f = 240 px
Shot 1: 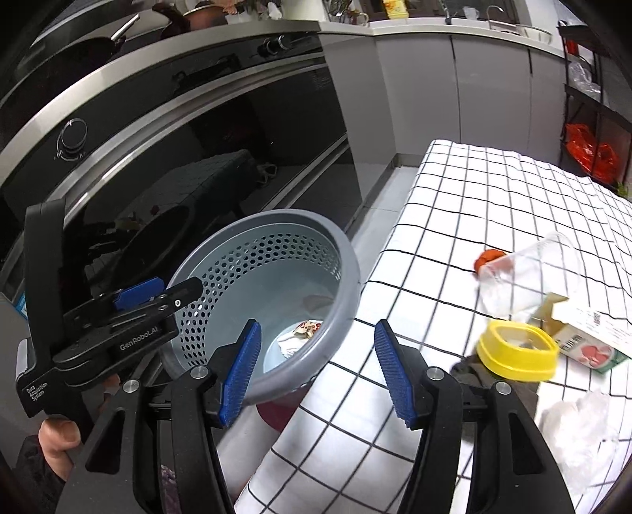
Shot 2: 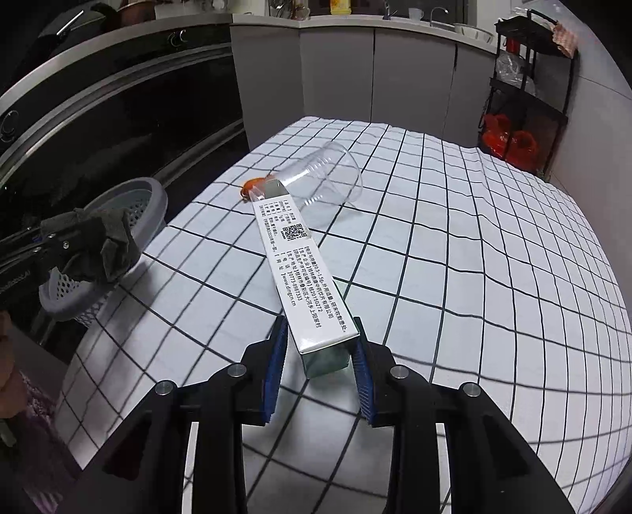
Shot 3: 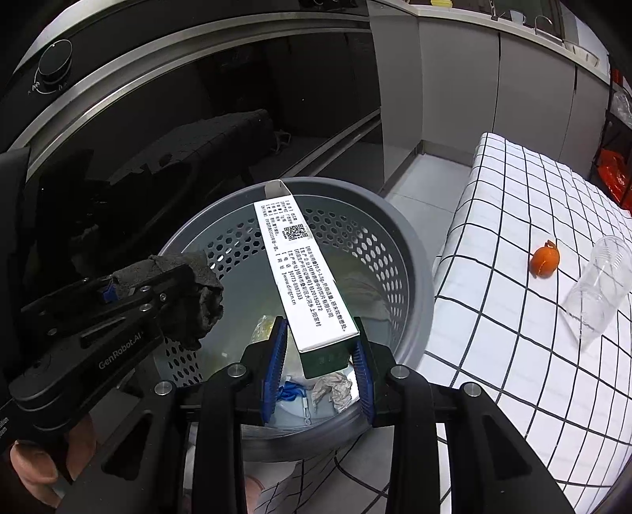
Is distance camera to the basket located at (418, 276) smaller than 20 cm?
yep
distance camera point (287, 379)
about 35.3 cm
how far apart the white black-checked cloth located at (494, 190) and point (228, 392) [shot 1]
about 40.9 cm
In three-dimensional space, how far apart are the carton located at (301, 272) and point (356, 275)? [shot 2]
about 9.6 cm
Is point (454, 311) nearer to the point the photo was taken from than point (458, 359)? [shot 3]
nope
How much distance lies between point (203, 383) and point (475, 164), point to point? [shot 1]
about 48.5 cm
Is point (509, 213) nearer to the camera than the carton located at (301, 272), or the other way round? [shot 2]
the carton located at (301, 272)
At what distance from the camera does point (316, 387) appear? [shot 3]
about 34.5 cm
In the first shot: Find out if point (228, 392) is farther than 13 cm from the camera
nope
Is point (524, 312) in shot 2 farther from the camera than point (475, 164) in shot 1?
nope
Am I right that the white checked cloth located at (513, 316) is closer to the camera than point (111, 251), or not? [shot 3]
yep
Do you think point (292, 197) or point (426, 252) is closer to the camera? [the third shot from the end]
point (426, 252)
